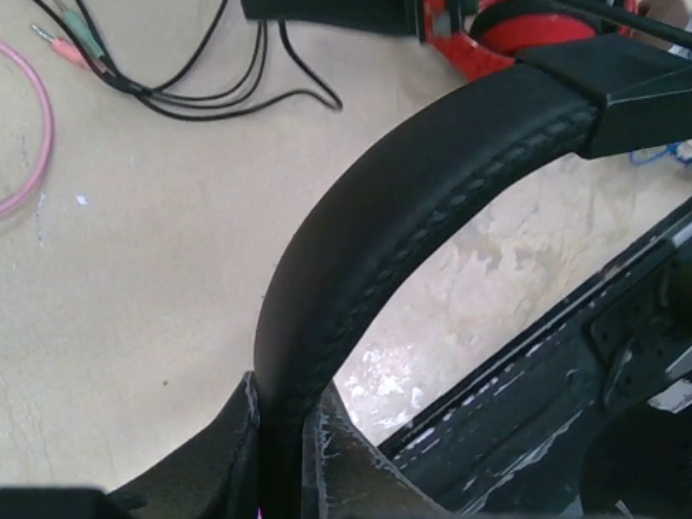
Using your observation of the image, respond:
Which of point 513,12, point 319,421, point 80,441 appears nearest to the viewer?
point 319,421

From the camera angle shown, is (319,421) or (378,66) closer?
(319,421)

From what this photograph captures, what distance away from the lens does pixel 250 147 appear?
1.317 ft

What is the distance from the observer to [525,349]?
0.461 meters

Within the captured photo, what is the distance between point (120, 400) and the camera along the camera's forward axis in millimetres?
349

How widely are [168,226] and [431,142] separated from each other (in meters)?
0.298

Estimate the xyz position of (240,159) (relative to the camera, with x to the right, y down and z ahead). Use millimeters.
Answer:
(-69, -64, 398)

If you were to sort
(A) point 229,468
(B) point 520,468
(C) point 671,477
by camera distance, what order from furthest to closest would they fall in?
(B) point 520,468
(C) point 671,477
(A) point 229,468

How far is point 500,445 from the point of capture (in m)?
0.438

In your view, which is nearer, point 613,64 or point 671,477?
point 613,64

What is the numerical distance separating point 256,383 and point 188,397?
0.871 feet

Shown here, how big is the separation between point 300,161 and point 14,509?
390 mm

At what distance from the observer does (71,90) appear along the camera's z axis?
1.191 ft

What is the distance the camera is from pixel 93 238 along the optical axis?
35.6 cm

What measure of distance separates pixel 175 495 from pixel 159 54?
14.31 inches

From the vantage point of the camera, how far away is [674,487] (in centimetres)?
18.1

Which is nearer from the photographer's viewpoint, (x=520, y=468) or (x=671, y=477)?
(x=671, y=477)

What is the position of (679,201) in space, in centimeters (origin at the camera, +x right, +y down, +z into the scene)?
(29.5, -5.1, 54.7)

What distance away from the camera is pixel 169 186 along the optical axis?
0.378 metres

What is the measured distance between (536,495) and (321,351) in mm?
396

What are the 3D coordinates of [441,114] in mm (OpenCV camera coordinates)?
(16, -25, 107)

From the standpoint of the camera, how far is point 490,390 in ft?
1.450

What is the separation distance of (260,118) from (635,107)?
0.334 metres
